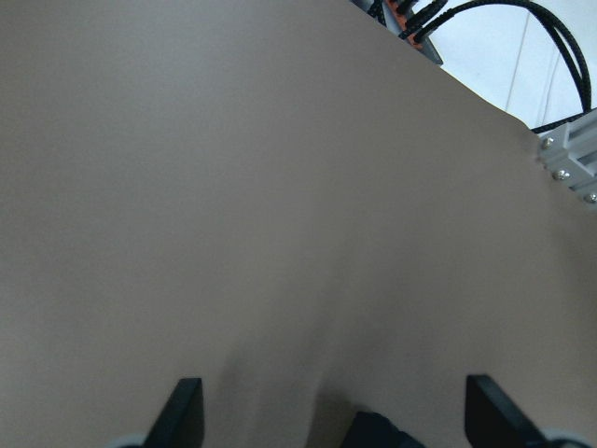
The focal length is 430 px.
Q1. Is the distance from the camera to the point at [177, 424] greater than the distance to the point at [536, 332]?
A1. no

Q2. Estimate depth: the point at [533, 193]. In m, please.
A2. 0.315 m

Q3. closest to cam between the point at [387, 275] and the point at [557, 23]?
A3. the point at [387, 275]

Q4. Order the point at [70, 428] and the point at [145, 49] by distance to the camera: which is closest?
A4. the point at [70, 428]

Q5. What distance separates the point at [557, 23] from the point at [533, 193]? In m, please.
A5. 0.131 m

